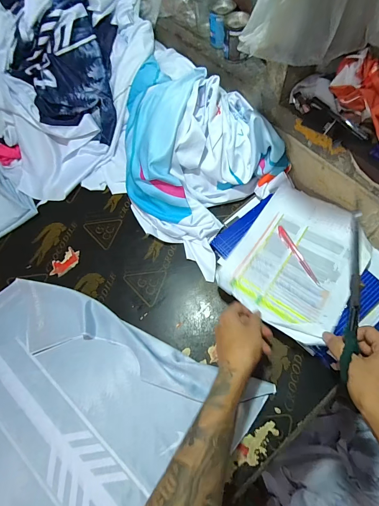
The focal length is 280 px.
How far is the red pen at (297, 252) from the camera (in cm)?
54.0
